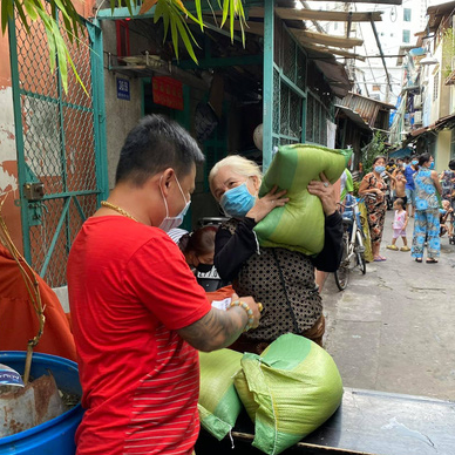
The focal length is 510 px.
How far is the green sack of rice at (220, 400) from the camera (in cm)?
189.9
